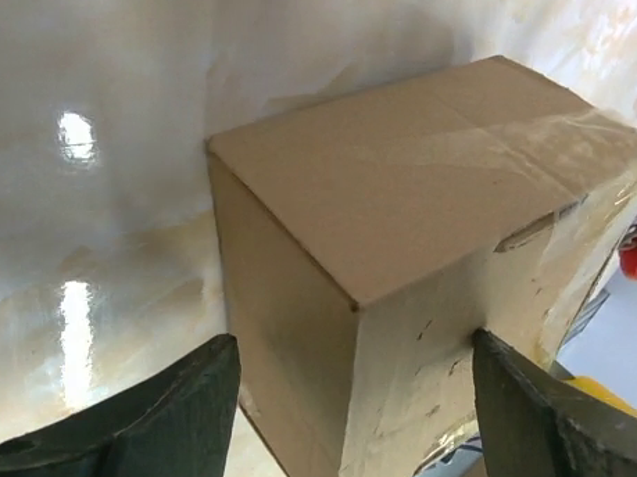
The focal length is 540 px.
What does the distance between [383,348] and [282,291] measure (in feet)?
0.091

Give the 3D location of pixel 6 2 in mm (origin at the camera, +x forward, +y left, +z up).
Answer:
(87, 47, 36)

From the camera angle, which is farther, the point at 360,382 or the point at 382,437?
the point at 382,437

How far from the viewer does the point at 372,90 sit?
15.1 centimetres

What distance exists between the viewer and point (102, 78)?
0.339 ft

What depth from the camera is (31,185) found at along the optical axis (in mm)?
106

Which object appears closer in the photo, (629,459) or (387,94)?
(629,459)

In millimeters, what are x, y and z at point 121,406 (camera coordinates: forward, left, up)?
(93, 34, -29)

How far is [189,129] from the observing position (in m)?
0.123

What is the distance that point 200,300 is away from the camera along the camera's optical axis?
161mm

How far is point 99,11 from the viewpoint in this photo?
0.316ft

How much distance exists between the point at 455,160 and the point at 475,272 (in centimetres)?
2.9

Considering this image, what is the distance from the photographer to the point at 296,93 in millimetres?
137

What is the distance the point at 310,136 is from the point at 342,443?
0.244ft

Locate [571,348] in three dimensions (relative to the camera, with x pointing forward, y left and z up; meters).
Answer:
(0.845, -0.410, -0.179)

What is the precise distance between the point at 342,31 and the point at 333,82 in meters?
0.013

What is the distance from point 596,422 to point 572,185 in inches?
2.41

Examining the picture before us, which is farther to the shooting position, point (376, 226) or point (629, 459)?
point (376, 226)

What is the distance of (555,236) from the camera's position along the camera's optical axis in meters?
0.129

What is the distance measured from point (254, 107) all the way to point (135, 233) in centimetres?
4.1

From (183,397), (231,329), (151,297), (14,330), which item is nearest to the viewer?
(183,397)

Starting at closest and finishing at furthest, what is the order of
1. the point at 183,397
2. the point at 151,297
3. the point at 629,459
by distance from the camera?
the point at 629,459 < the point at 183,397 < the point at 151,297

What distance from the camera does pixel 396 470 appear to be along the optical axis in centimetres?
16.3
